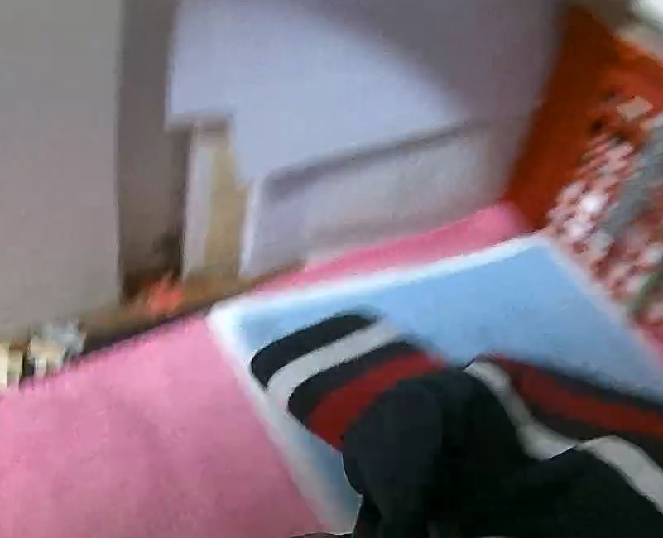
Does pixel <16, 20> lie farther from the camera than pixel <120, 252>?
Nope.
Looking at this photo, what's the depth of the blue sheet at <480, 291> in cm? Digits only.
27.6
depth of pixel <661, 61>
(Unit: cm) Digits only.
20.7
